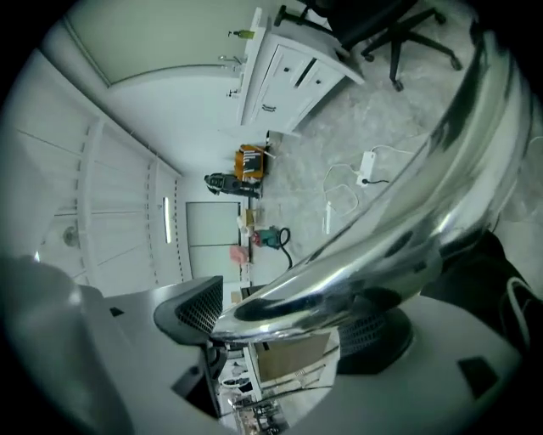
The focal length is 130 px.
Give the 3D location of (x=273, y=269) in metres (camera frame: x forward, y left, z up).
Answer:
(2.585, -0.017, -1.114)

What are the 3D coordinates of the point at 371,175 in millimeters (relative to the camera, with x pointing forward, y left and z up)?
(675, -624, 263)

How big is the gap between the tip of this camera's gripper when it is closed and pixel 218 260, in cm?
581.2

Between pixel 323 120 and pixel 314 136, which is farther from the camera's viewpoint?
pixel 314 136

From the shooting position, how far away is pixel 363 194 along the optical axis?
0.75 metres

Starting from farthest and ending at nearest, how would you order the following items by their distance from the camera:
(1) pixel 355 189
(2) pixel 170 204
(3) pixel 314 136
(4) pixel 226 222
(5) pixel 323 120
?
(4) pixel 226 222 > (2) pixel 170 204 > (3) pixel 314 136 > (5) pixel 323 120 > (1) pixel 355 189

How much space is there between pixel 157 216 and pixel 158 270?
1446 mm

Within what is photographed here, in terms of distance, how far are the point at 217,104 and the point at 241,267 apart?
5331mm

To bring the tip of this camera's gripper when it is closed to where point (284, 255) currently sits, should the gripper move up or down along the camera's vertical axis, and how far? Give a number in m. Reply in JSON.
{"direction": "down", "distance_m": 0.572}

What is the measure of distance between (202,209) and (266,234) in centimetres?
378.6

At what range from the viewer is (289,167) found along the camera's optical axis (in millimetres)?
1799

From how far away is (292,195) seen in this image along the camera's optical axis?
5.751ft

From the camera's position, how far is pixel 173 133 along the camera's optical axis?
178.8 cm

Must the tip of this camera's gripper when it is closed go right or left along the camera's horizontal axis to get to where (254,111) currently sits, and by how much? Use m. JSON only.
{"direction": "left", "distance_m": 0.170}

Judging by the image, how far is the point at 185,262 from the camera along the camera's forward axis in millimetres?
4473

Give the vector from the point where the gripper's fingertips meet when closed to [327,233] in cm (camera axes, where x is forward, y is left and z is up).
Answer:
(100.5, -50.2, -9.6)

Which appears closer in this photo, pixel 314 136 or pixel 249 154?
pixel 314 136

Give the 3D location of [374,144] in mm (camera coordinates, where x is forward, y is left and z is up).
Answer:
(625, -650, 466)

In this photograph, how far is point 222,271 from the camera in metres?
5.19

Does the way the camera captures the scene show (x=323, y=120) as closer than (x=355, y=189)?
No

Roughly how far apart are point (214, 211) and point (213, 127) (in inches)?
143.60

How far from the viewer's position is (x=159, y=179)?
294.0 cm

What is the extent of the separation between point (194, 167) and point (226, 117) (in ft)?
9.40

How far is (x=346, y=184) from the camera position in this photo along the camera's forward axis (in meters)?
0.89

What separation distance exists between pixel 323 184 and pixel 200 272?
5.84 metres

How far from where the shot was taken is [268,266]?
2.95m

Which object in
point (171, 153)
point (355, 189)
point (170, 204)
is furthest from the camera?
point (170, 204)
